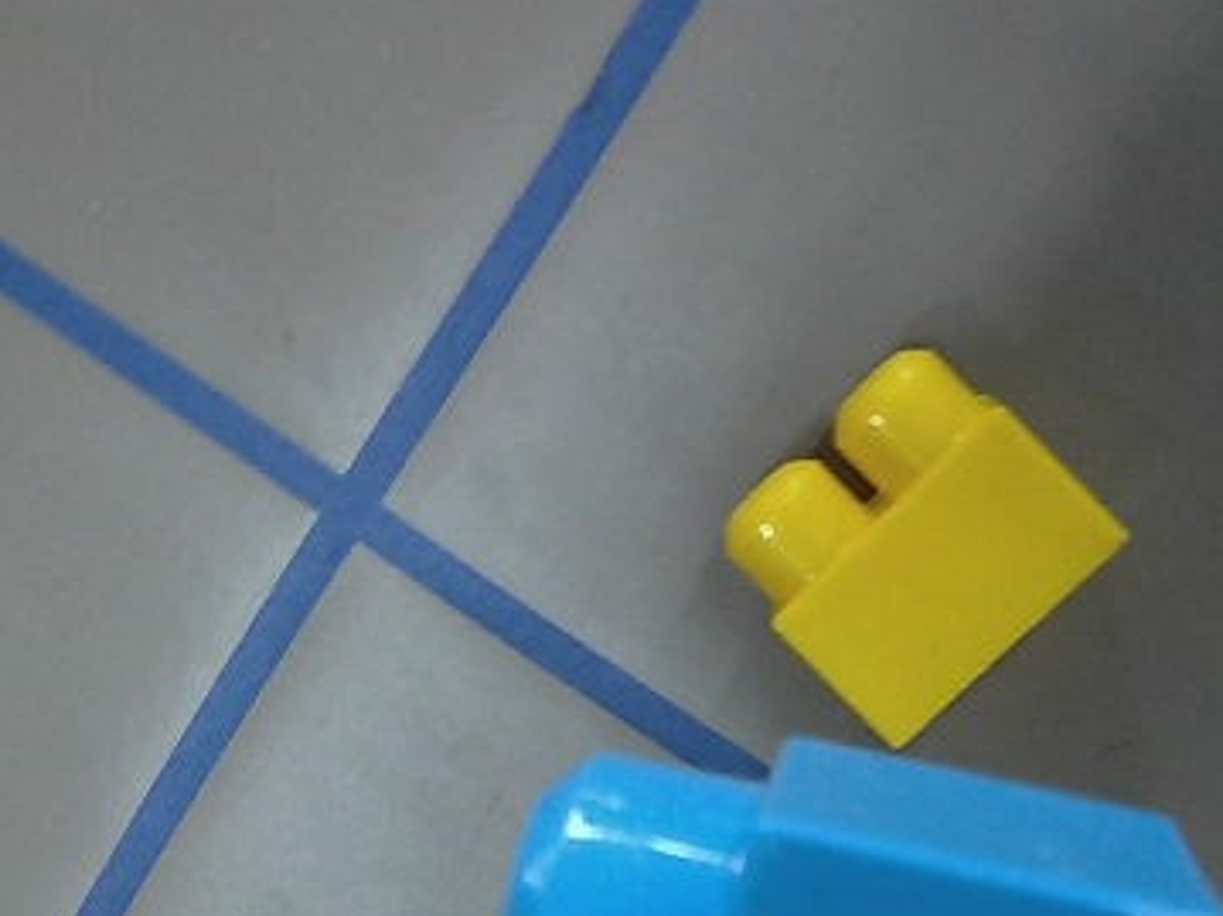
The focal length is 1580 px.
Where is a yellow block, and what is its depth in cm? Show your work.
Position in the image: (904, 590)
Edges: (797, 651), (1028, 429)
Span in pixels = √((1028 - 797)² + (651 - 429)²) = 320 px
Actual span ≈ 6.3 cm
Depth = focal length × actual span / span in pixels = 1580 × 6.3 / 320 = 31.1 cm
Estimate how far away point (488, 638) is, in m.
0.36
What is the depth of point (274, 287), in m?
0.34
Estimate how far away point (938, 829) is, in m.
0.12
